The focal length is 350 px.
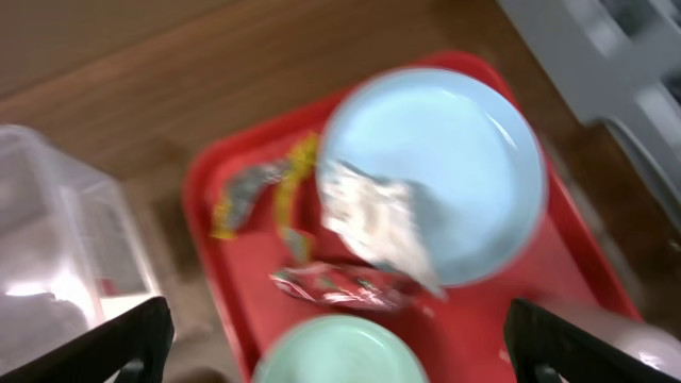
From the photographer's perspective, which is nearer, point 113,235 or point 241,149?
point 113,235

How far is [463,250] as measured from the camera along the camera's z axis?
28.3cm

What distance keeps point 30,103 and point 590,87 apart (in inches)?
20.47

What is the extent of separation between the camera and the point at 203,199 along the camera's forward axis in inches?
12.13

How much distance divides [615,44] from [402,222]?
0.210 meters

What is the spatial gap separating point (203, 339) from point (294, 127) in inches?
7.82

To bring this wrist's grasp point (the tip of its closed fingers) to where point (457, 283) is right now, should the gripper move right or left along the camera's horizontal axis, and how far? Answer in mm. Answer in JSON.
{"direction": "right", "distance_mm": 88}

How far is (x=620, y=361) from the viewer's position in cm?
6.1

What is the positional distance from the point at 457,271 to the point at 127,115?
331mm

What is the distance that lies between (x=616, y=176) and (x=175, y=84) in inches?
16.25

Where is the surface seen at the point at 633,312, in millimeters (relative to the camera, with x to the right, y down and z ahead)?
(226, 93, 264)

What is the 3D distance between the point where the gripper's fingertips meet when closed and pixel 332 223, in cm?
15.5

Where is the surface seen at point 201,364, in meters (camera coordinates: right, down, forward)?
(-0.116, 0.142, 0.284)

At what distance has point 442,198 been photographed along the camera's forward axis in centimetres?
29.5

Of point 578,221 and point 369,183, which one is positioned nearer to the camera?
point 369,183

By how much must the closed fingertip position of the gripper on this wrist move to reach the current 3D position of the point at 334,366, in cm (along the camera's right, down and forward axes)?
(-0.5, 10.5, 17.9)

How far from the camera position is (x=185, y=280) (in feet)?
0.974

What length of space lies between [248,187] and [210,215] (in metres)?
0.068

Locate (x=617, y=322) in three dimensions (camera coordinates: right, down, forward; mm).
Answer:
(172, 82, 213)

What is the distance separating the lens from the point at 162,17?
348 mm

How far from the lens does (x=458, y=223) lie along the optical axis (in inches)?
11.42

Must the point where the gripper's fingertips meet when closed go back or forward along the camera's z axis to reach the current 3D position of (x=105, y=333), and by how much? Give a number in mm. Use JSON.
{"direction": "back", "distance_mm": 24}

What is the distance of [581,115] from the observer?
308 mm

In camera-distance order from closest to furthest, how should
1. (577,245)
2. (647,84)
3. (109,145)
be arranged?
(647,84) < (577,245) < (109,145)

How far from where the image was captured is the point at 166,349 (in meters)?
0.093

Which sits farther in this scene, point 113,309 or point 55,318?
point 55,318

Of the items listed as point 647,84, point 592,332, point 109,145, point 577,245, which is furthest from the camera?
point 109,145
